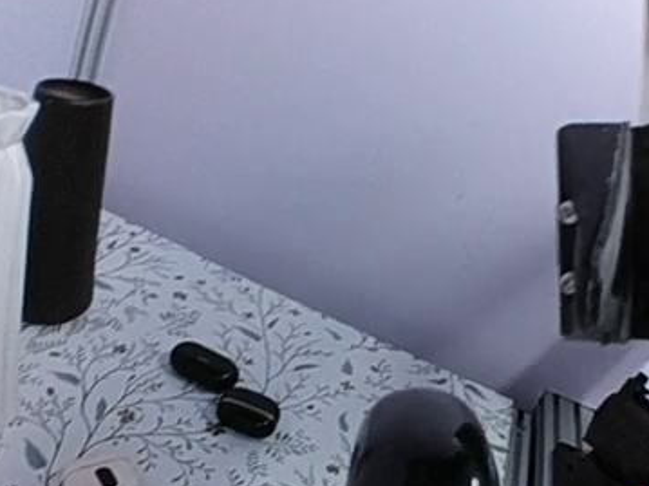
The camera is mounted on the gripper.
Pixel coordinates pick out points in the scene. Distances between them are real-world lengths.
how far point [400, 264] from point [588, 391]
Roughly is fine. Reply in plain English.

Roughly 28cm in a straight line.

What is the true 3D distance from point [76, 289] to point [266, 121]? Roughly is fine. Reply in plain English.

Just about 32cm.

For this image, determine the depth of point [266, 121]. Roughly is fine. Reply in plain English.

The camera is 75cm from point [266, 121].

